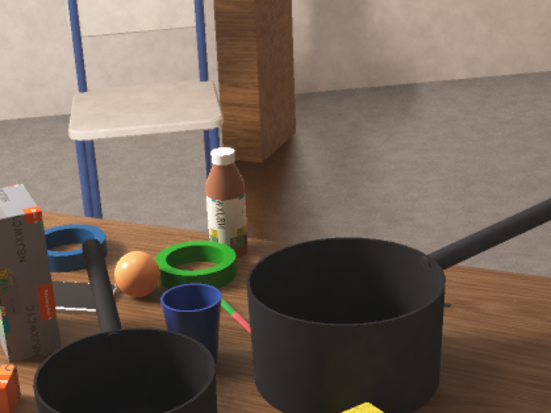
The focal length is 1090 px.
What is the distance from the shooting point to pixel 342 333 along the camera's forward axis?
102.7 centimetres

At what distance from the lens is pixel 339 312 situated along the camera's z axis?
123.7 centimetres

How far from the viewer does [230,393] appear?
3.713 feet

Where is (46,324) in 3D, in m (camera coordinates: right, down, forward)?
(-0.258, 0.132, 1.208)

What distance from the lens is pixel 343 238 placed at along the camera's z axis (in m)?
1.204

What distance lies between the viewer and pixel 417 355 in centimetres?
106.6

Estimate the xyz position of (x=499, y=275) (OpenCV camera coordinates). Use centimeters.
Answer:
(27.3, 8.5, 136.1)

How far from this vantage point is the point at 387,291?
1212mm

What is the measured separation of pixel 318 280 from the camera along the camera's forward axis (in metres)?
1.219

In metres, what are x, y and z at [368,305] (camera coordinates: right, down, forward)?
(0.104, 0.111, 1.228)

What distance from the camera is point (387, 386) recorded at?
3.472 feet

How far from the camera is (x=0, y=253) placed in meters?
1.156
